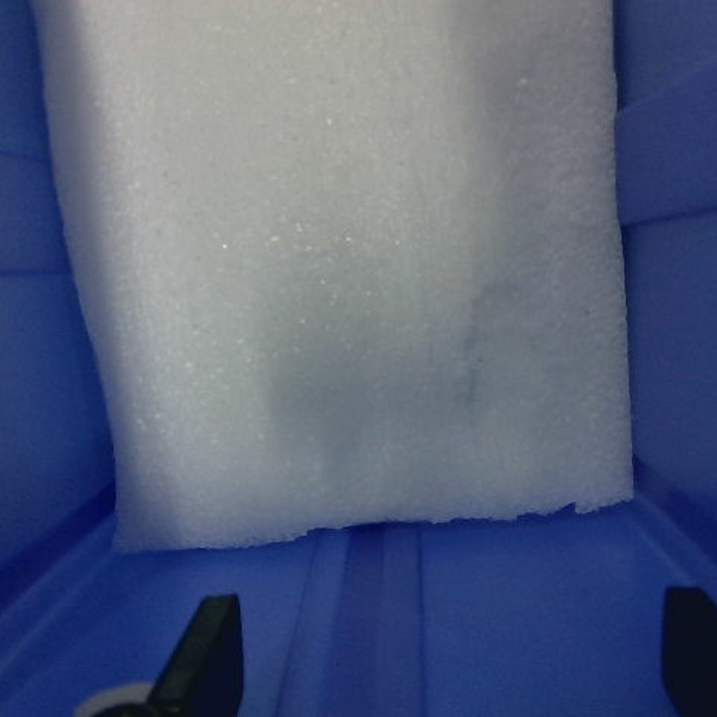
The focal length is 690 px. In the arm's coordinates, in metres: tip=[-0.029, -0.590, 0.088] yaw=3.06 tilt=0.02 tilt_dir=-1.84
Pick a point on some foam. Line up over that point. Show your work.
Foam: at (344, 238)
Where the gripper would land: (434, 533)
Gap right in the picture ≈ -0.024 m
Gap up in the picture ≈ 0.089 m
Picture right, in the arm's axes = (cos(yaw), sin(yaw)) = (cos(3.06), sin(3.06)) = (-0.997, 0.082)
Picture up, in the arm's axes = (-sin(yaw), cos(yaw)) = (-0.082, -0.997)
Move = gap right × picture right + gap up × picture up = -0.024 × (-0.997, 0.082) + 0.089 × (-0.082, -0.997) = (0.017, -0.091) m
Target = tip + move = (-0.029, -0.590) + (0.017, -0.091) = (-0.012, -0.681) m
Length of the move = √(0.017² + (-0.091)²) = 0.093 m
Already lined up (within 0.02 m)? 0.093 ≥ 0.02, so no
